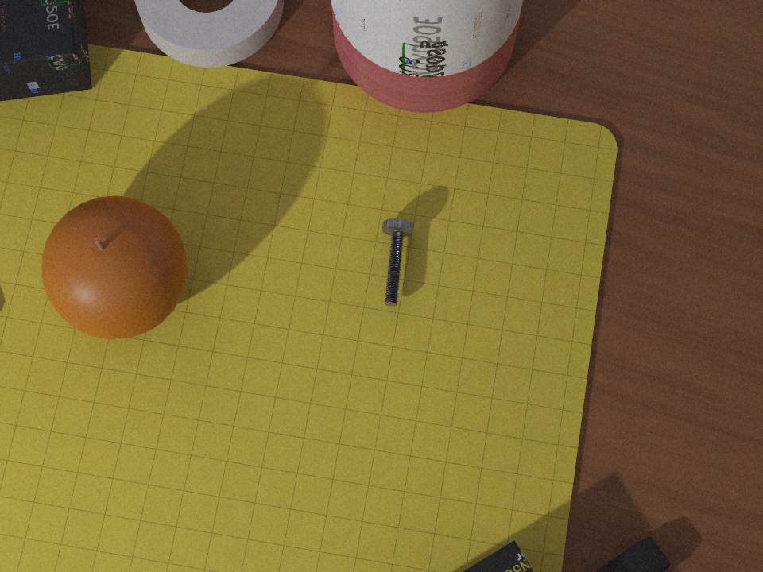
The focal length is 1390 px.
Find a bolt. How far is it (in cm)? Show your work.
Position in the image: (395, 255)
Edges: (398, 218), (398, 299)
Size in pixels = 299 − 218 = 81 px
Real size ≈ 3.6 cm
Depth = focal length × real size / size in pixels = 1390 × 3.6 / 81 = 61.8 cm
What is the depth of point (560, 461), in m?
0.61
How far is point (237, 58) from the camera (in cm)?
66.3
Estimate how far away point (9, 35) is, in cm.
62.8
